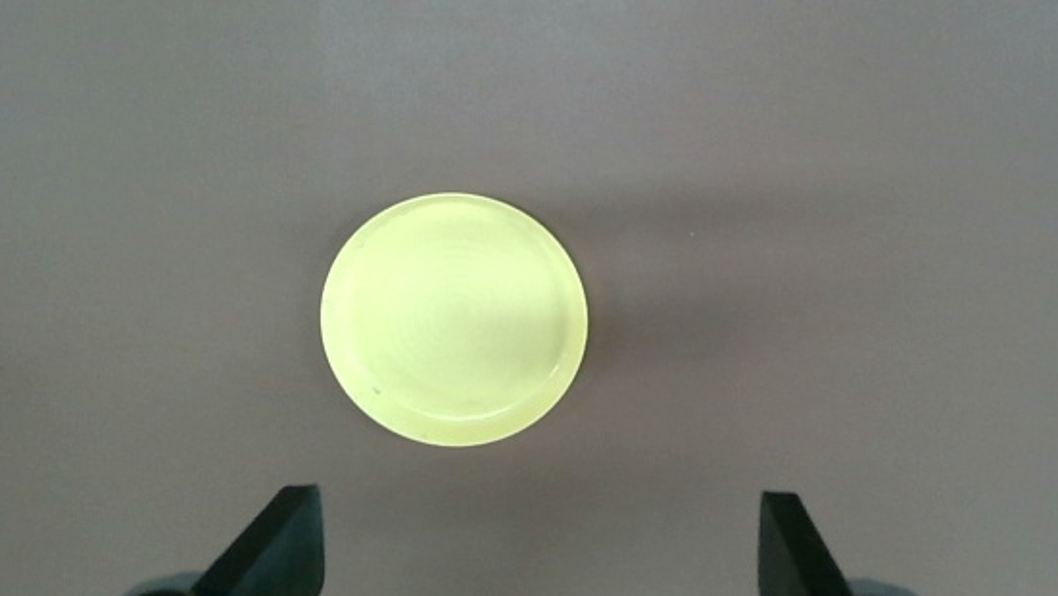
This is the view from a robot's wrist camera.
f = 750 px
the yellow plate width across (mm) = 186
